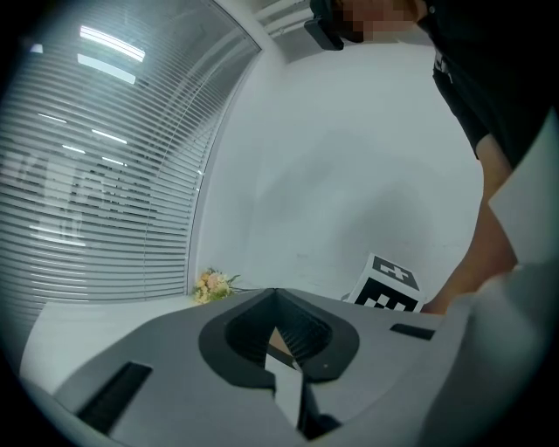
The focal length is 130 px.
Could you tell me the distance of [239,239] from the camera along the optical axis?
70.4 centimetres

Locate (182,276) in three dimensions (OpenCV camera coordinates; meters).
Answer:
(-0.386, 0.209, 0.438)

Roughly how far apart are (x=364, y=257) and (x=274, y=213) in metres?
0.466

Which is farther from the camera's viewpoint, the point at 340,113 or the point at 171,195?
the point at 340,113

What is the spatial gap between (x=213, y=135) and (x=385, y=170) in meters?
0.774

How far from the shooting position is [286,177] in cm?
68.2

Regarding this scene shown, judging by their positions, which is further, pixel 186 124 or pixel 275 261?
pixel 275 261

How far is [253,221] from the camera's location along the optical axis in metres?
0.758

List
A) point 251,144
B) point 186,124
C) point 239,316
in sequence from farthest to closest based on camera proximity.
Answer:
1. point 251,144
2. point 186,124
3. point 239,316

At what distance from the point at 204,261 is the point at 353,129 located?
93.9cm

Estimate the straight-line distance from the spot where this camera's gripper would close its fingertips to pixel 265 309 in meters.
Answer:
0.030

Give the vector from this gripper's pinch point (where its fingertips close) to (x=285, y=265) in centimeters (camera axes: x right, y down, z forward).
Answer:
(2.4, 14.8, 50.8)

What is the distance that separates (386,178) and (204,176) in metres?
0.761

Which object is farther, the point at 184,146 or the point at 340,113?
the point at 340,113

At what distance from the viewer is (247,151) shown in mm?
716

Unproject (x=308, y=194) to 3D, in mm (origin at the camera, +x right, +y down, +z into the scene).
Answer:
(142, -143, 605)

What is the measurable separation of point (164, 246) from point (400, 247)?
86.8cm

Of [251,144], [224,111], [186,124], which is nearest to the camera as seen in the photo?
[186,124]

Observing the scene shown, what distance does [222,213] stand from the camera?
0.601 m

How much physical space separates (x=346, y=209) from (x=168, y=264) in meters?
0.735

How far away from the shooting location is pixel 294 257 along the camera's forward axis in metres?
0.600

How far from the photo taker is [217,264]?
0.580m

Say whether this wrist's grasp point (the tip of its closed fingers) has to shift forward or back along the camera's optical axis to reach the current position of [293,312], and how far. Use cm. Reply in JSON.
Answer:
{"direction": "back", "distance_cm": 2.8}

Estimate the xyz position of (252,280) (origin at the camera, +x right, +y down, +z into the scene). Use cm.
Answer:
(-14.3, 31.4, 69.0)

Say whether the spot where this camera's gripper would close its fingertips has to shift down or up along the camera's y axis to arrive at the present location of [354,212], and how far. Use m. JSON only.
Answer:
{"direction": "up", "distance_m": 0.101}

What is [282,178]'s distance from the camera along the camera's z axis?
0.692 metres

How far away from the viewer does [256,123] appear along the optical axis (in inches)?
29.24
